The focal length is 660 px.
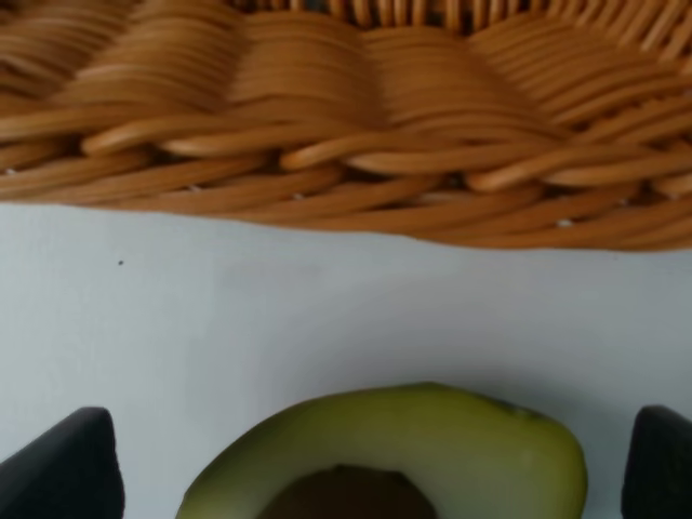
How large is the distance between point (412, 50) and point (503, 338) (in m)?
0.076

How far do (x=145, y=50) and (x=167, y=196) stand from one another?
0.031 metres

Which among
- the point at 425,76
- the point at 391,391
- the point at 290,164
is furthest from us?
the point at 391,391

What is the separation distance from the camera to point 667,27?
112mm

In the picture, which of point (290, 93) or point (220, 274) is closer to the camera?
point (290, 93)

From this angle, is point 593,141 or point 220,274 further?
point 220,274

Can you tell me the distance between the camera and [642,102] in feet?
0.333

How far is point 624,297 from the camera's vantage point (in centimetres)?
15.9

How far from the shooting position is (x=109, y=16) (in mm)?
116

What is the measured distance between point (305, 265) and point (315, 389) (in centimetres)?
3.2

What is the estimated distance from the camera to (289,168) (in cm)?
8.6

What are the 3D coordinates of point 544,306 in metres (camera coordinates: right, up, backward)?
(0.047, -0.011, -0.158)

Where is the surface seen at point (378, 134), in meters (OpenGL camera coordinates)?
(0.004, 0.016, -0.086)

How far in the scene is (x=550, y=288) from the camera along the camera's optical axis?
0.517ft

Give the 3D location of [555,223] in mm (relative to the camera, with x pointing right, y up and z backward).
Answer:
(28, 5, -89)

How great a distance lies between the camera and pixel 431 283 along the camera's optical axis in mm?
156

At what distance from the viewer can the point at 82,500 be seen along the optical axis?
0.334 feet

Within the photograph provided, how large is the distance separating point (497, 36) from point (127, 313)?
4.02 inches

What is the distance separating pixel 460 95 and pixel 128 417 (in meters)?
0.114

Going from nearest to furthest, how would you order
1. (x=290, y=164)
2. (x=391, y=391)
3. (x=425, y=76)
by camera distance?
(x=290, y=164) < (x=425, y=76) < (x=391, y=391)

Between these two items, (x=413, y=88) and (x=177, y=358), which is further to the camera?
(x=177, y=358)

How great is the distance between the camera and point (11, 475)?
0.294 ft

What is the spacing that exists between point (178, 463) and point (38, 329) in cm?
4.7
